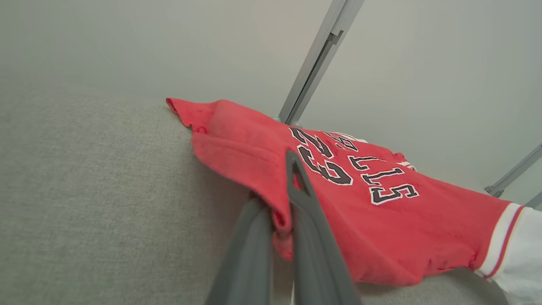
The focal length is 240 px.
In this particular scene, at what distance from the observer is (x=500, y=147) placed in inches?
34.27

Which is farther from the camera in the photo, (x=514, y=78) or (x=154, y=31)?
(x=514, y=78)

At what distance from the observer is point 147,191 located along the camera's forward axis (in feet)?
0.624

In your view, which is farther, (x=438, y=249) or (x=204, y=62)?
(x=204, y=62)

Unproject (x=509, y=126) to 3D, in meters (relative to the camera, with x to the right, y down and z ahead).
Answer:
(0.880, -0.094, 0.803)

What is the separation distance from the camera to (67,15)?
0.452 m

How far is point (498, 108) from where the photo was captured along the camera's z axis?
742mm

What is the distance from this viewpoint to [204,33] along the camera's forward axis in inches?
19.85

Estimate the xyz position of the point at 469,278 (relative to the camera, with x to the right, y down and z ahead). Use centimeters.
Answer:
(21.3, 13.6, 24.1)

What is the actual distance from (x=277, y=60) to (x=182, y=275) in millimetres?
506

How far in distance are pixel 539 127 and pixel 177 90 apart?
4.228ft

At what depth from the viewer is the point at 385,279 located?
7.06 inches

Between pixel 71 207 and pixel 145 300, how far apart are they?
7.9 cm

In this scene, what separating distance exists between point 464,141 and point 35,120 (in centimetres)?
109.7

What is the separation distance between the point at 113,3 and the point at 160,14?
84mm

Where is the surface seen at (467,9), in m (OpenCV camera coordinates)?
(0.483, -0.352, 0.531)

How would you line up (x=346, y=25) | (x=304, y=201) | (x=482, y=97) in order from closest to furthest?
1. (x=304, y=201)
2. (x=346, y=25)
3. (x=482, y=97)

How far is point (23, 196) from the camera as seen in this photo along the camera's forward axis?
0.155 metres

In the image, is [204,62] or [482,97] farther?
[482,97]

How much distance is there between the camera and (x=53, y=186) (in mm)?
167

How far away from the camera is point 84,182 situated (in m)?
0.178

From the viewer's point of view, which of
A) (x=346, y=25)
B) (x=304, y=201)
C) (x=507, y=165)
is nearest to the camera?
(x=304, y=201)

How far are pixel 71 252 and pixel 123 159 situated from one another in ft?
0.274
